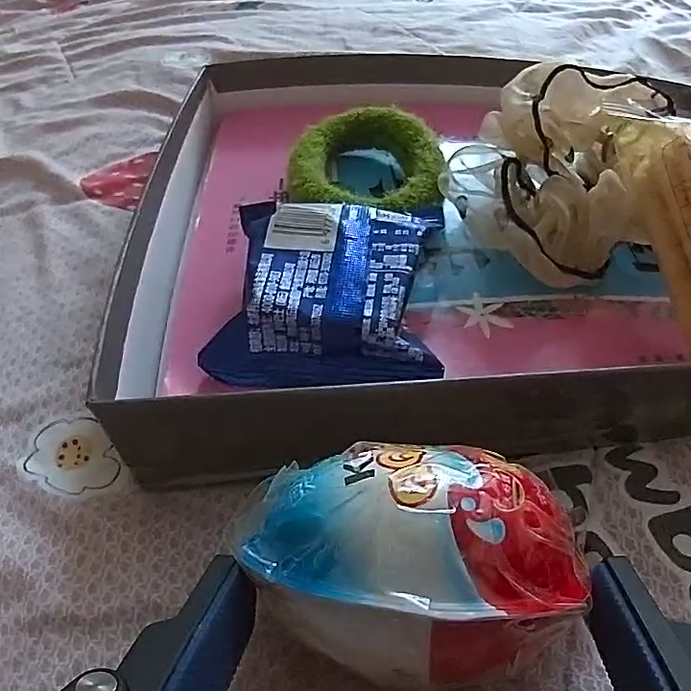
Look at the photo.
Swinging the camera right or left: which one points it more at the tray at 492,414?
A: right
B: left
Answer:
A: right
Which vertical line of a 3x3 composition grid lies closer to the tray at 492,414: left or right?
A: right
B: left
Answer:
A: right
